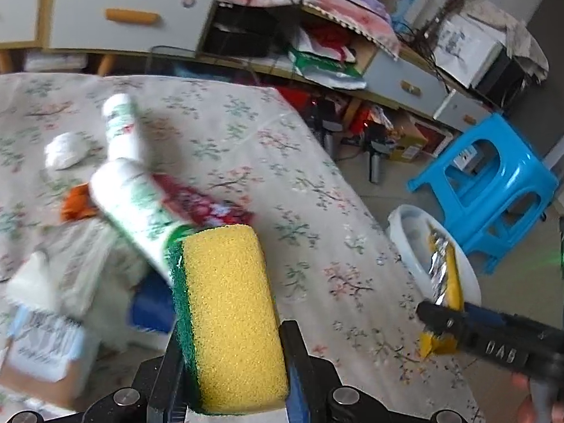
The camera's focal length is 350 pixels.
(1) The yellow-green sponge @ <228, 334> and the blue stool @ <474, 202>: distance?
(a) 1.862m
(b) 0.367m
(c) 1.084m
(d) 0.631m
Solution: c
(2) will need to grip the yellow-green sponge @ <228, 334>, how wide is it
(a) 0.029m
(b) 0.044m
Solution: a
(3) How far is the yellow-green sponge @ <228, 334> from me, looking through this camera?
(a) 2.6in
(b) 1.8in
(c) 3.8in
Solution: c
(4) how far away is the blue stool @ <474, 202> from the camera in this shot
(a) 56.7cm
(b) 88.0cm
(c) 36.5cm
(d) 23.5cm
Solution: b
